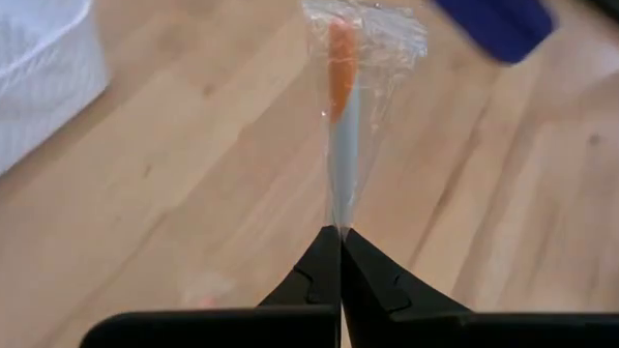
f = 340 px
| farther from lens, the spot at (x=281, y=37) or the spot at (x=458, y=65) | spot at (x=458, y=65) |
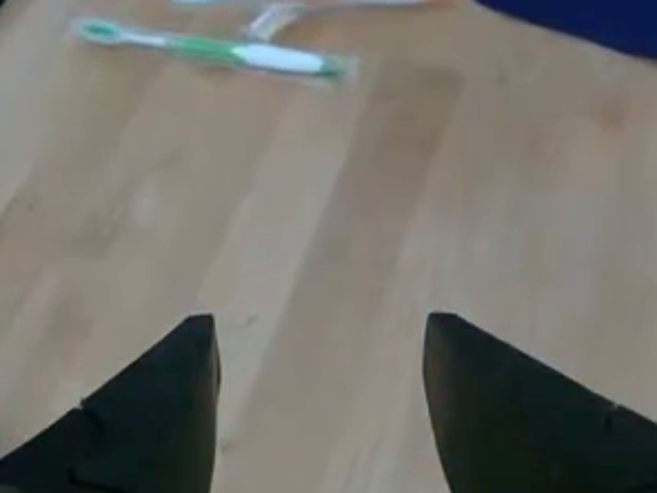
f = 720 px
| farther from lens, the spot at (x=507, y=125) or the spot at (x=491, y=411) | spot at (x=507, y=125) |
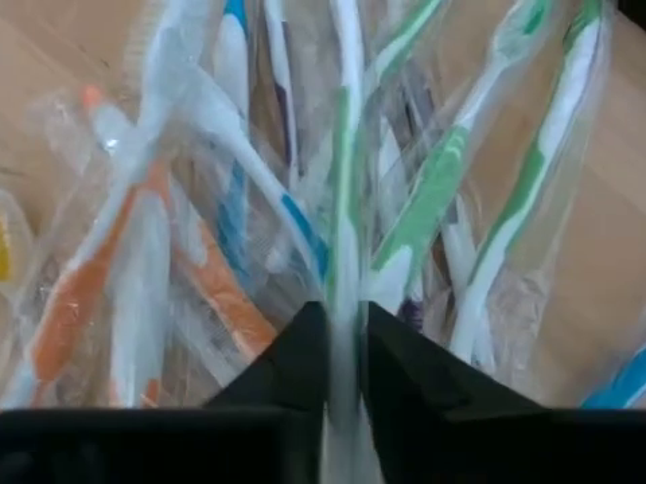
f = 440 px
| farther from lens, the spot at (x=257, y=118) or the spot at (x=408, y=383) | spot at (x=257, y=118) |
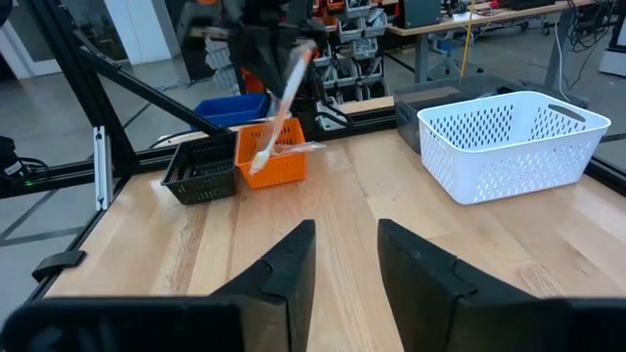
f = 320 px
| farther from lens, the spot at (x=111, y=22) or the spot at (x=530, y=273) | spot at (x=111, y=22) |
